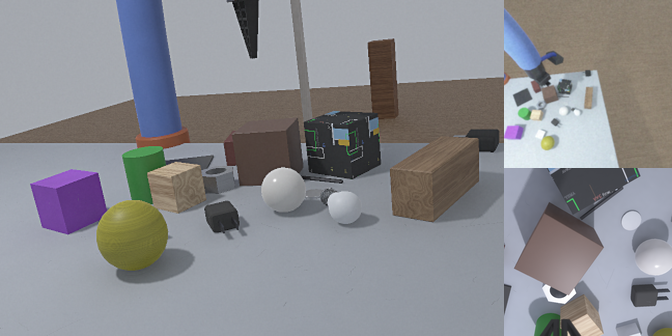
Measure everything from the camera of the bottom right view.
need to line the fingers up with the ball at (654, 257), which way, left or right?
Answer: Right, no doubt.
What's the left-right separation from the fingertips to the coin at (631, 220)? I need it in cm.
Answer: 8.5 centimeters right or so.
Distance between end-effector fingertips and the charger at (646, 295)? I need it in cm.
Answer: Distance is 17.8 centimeters.
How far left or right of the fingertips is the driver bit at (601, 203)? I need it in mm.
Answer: Roughly 48 millimeters right.
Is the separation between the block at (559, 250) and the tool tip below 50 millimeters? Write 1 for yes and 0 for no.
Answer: 0
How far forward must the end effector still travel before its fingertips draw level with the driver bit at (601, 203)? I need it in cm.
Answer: Approx. 13.7 centimeters.
